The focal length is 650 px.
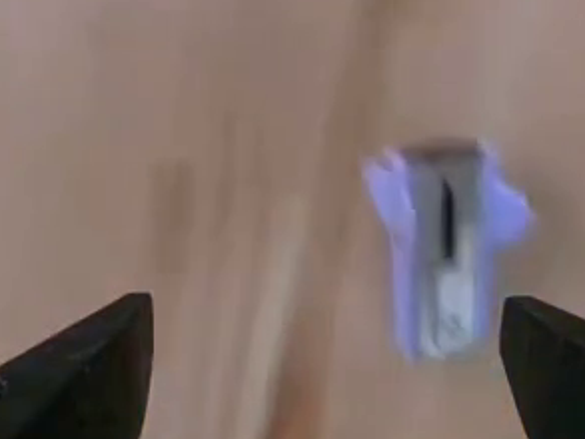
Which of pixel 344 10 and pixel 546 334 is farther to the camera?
pixel 344 10

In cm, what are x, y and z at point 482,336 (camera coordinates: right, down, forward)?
(5.1, 3.1, 17.4)

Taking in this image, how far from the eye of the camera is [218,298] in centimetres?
16.8

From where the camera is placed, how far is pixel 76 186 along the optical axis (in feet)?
0.519

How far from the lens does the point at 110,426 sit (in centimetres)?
8.5

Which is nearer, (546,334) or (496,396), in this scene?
(546,334)

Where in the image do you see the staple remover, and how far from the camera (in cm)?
(446, 244), 15.9 cm

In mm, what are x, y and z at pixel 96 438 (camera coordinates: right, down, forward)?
(-25, 28, 80)

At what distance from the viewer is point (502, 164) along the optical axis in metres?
0.167

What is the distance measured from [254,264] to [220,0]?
0.214ft

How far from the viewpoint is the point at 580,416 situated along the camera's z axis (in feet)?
0.278

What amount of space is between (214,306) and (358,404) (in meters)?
0.049

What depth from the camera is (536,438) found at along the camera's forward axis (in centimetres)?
9.7

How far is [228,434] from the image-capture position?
177mm

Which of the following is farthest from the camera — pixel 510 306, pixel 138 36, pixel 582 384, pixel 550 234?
pixel 550 234

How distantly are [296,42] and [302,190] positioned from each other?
36 millimetres

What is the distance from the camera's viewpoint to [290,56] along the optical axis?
0.514ft

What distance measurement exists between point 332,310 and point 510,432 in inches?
2.55
